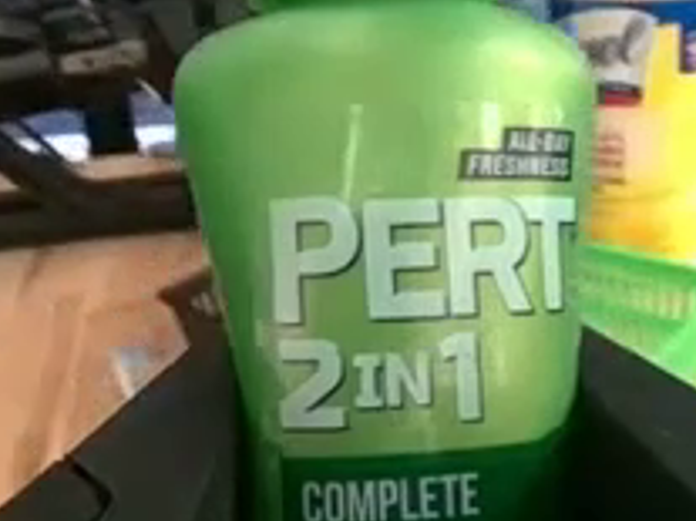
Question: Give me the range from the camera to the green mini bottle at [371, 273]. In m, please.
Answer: 0.081 meters

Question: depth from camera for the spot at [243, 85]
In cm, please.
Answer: 8.4 centimeters

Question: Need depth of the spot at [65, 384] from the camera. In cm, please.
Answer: 58.7 centimeters

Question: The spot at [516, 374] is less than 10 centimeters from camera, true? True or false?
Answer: true

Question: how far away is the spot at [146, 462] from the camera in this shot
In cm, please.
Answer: 7.4 centimeters

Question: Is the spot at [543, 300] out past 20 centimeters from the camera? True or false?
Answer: false

